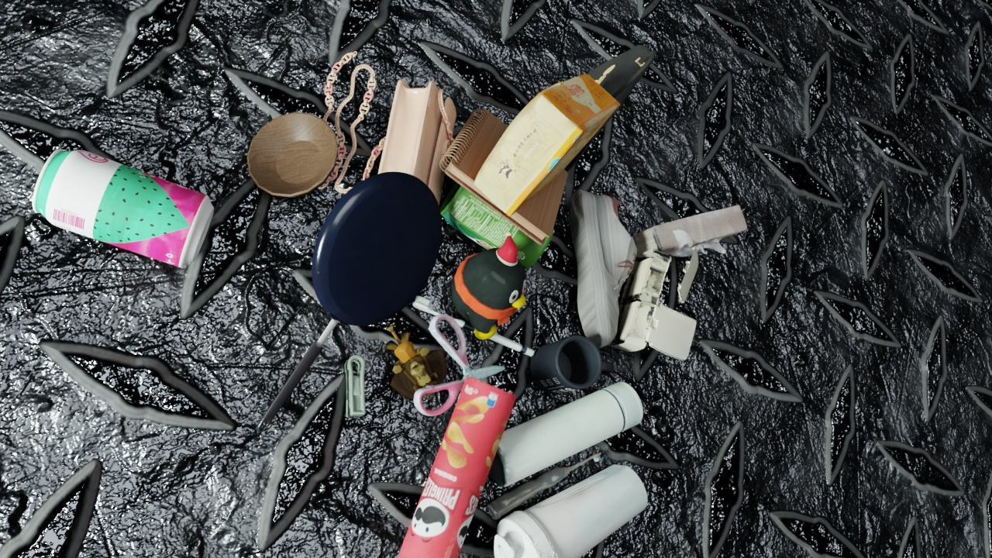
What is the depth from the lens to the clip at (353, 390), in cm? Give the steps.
Edge pixels: (355, 355), (355, 418)
True size parallel to the image plane ≈ 7.8 cm
Size in pixels = 418 - 355 = 63 px
Focal length ≈ 710 px
Distance = focal length · true size / size in pixels = 710 · 7.8 / 63 = 87.9 cm
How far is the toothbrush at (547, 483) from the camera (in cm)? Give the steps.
Edge pixels: (490, 515), (597, 453)
True size parallel to the image plane ≈ 16.7 cm
Size in pixels = √((597 - 490)² + (515 - 453)²) = 124 px
Distance = focal length · true size / size in pixels = 710 · 16.7 / 124 = 95.6 cm
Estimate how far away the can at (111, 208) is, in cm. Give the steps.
Edge pixels: (38, 175), (205, 234)
True size parallel to the image plane ≈ 19.8 cm
Size in pixels = √((205 - 38)² + (234 - 175)²) = 177 px
Distance = focal length · true size / size in pixels = 710 · 19.8 / 177 = 79.4 cm
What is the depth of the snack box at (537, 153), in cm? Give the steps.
Edge pixels: (594, 79), (489, 201)
True size parallel to the image plane ≈ 20.7 cm
Size in pixels = √((594 - 489)² + (201 - 79)²) = 161 px
Distance = focal length · true size / size in pixels = 710 · 20.7 / 161 = 91.3 cm
